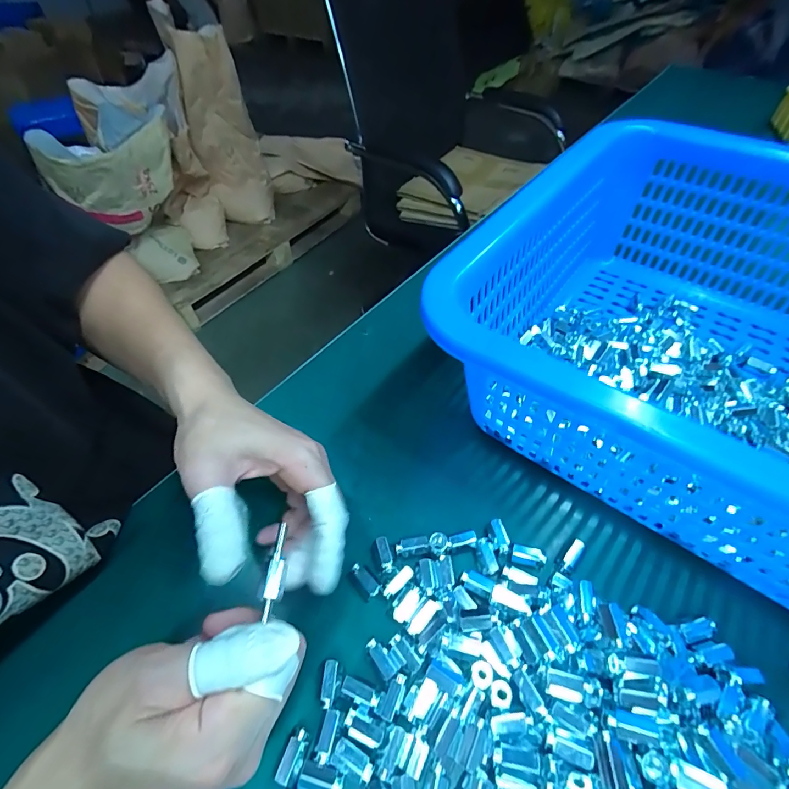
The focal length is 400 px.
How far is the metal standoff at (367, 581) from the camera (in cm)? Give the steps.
Edges: (352, 567), (376, 595)
Physical size ~ 2.4 cm
Size in pixels = sqrt((376 - 352)**2 + (595 - 567)**2) = 37 px
Depth = focal length * physical size / size in pixels = 400 * 2.4 / 37 = 25.9 cm
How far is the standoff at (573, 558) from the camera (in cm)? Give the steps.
Edges: (581, 540), (562, 572)
Physical size ~ 2.4 cm
Size in pixels = sqrt((581 - 562)**2 + (572 - 540)**2) = 37 px
Depth = focal length * physical size / size in pixels = 400 * 2.4 / 37 = 25.9 cm
